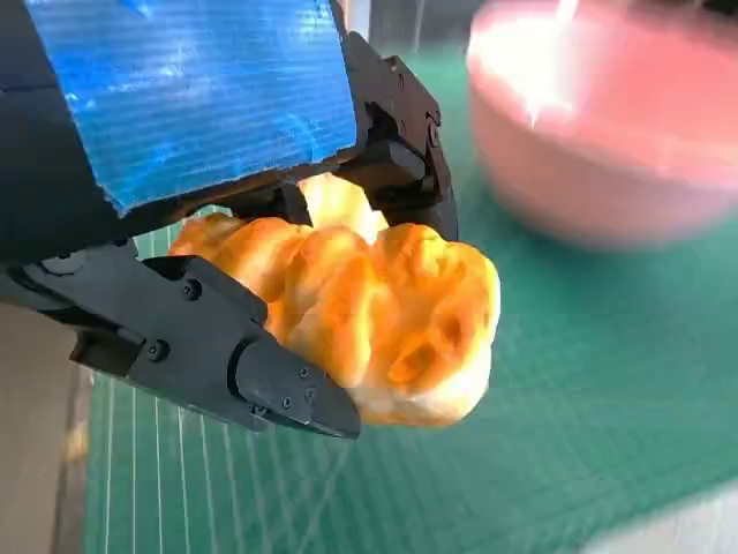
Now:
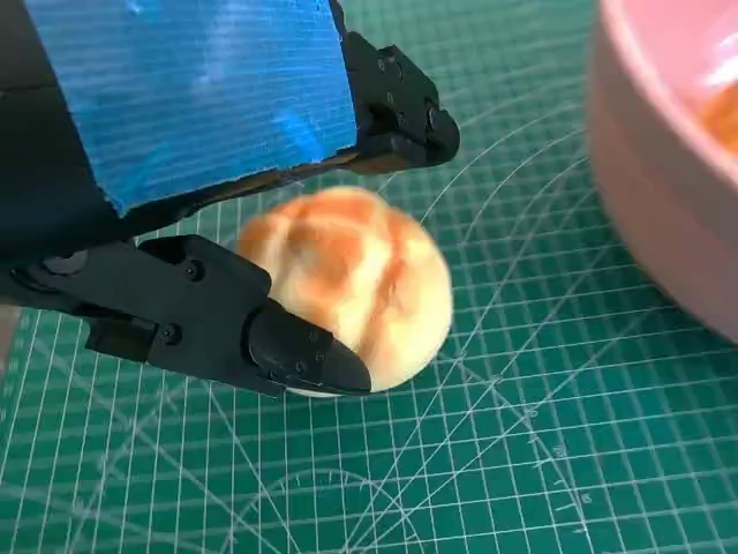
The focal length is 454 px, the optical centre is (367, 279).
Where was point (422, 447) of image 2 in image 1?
hidden
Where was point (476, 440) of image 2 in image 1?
hidden
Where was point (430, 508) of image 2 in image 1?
hidden
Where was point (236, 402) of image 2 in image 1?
hidden
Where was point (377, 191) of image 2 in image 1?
hidden
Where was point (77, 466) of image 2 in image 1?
hidden
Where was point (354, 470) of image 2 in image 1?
hidden
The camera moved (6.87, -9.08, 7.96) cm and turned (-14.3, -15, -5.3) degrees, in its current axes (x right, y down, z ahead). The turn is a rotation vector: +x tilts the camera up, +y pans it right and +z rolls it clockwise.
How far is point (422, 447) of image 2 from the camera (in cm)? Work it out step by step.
In image 1: hidden, so can't triangulate
Depth by eye: about 15.9 cm
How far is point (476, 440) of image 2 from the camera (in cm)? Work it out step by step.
In image 1: hidden, so can't triangulate
Depth by eye: about 15.8 cm
